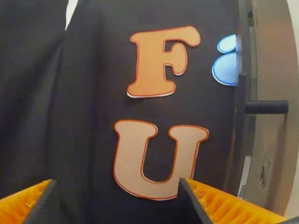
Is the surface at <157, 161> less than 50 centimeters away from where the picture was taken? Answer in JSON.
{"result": false}
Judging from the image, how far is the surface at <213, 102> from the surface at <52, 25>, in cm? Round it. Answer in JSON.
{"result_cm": 71}
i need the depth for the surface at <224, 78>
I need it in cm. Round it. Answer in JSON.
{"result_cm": 84}
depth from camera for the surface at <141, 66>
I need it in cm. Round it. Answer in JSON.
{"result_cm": 92}
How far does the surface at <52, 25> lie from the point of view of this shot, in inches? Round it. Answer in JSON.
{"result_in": 35}
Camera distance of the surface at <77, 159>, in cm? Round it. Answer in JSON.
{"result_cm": 89}
